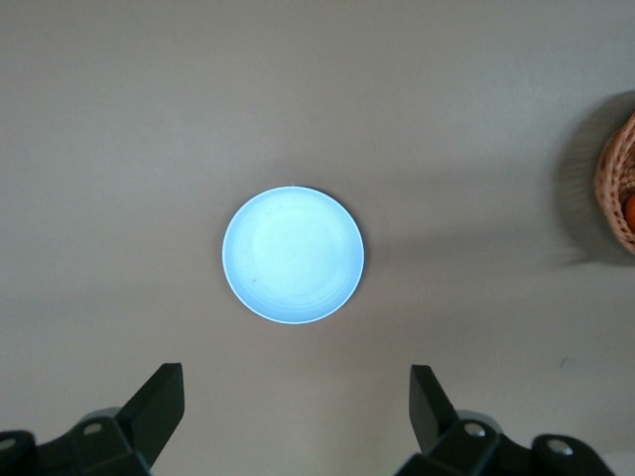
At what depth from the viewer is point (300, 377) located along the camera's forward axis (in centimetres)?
60.4

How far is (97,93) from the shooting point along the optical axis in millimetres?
522

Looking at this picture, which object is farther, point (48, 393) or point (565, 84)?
point (48, 393)

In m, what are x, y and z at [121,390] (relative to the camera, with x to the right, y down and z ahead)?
(-0.317, 0.236, 0.607)

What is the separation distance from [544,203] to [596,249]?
4.33 inches

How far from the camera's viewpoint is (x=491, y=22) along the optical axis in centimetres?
50.8

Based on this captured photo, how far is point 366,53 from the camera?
1.689 ft

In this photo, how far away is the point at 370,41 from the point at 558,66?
0.259 m

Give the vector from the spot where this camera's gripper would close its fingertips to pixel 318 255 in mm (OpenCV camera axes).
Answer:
(8, -43, 392)

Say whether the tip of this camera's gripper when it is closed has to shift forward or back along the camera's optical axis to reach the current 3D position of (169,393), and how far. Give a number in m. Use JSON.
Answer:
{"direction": "back", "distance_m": 0.028}

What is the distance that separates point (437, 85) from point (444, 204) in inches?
6.46

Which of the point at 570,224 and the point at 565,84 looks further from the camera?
the point at 570,224

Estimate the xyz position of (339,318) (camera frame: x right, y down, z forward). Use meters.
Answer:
(0.029, 0.117, 0.586)

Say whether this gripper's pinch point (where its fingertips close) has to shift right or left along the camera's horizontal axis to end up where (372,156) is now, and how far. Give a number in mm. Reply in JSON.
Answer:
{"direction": "right", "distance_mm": 83}

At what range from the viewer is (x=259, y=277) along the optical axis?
56.3cm

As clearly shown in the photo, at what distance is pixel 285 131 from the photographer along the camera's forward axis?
53.3cm

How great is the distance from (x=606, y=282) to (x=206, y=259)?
60.2cm

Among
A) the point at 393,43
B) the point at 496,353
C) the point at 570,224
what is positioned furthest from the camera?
the point at 496,353

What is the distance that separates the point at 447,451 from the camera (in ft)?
0.312

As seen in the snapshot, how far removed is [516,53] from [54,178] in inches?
26.23

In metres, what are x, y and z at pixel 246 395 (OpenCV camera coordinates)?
(-0.118, 0.244, 0.610)

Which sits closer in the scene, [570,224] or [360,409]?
[570,224]

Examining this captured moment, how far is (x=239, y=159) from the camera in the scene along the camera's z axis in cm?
54.0

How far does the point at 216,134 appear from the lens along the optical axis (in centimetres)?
53.3

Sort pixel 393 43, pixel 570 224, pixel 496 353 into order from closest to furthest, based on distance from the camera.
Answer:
pixel 393 43, pixel 570 224, pixel 496 353

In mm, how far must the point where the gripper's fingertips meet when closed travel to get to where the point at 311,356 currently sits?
449

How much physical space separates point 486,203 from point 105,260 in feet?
1.854
